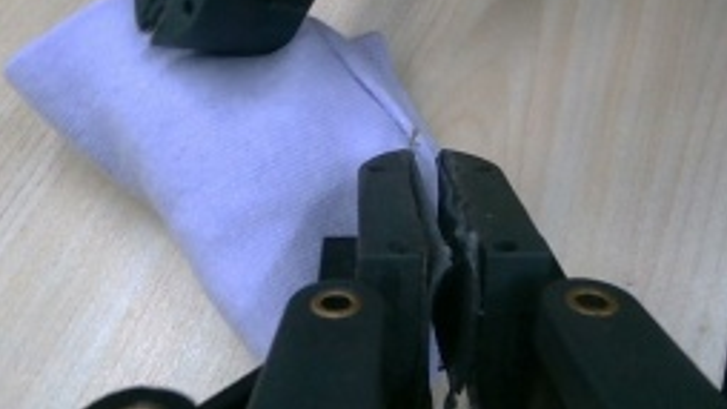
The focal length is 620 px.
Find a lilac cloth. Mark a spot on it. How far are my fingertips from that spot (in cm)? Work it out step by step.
Where the fingertips would meet: pixel (428, 201), depth: about 11.4 cm
Lilac cloth: pixel (238, 138), depth: about 9.8 cm
Forward = object depth - fingertip depth = 9.8 - 11.4 = -1.6 cm
Right of the fingertips: about -3.1 cm
Down from the fingertips: about -1.1 cm
Distance = sqrt(forward^2 + right^2 + down^2) = sqrt((-1.6)^2 + (-3.1)^2 + (-1.1)^2) = 3.7 cm
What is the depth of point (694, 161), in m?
0.139
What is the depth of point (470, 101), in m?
0.144
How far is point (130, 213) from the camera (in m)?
0.130
